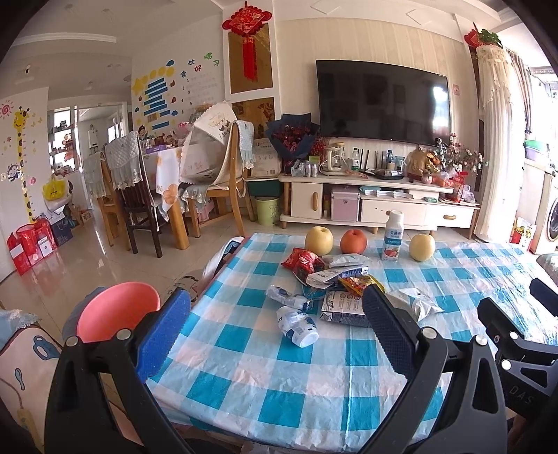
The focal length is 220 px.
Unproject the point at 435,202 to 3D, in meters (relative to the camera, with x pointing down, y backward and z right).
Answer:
(-0.205, -1.363, 1.286)

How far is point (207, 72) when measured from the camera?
5.557 ft

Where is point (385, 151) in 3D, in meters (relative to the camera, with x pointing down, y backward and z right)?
(-0.668, -1.610, 0.960)

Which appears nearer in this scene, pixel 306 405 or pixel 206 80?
pixel 306 405

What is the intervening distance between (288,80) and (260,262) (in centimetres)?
172.4

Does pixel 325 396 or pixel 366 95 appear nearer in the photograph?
pixel 325 396

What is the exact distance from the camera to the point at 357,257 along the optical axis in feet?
1.47

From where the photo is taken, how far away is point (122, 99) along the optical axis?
3.22 m

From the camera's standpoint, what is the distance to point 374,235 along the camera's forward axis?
1601mm

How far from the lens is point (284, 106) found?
1.68 metres

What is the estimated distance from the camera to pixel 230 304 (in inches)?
16.75

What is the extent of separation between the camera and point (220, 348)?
0.32m

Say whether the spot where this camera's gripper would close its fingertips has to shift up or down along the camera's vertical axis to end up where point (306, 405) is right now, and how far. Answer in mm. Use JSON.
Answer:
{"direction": "down", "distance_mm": 211}

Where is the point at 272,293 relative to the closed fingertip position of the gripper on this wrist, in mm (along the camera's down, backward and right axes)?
(93, -277, -5)

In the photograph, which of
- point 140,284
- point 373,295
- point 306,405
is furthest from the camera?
point 140,284

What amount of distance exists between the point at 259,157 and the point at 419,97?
1.55 metres

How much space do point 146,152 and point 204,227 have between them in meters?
0.90

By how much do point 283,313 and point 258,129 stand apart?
5.918 ft

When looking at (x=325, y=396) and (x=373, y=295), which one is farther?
(x=325, y=396)

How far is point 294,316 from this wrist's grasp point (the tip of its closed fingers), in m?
0.26

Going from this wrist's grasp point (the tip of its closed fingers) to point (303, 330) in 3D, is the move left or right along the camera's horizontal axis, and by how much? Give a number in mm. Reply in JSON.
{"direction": "right", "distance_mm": 45}

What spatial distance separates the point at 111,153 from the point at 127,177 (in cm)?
26.3

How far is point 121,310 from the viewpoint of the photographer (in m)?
0.39

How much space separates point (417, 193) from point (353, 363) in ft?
5.24

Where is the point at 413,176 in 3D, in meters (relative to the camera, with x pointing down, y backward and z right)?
(-0.437, -1.514, 1.170)

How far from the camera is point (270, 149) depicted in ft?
5.70

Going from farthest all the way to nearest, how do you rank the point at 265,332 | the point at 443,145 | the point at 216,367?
the point at 443,145, the point at 265,332, the point at 216,367
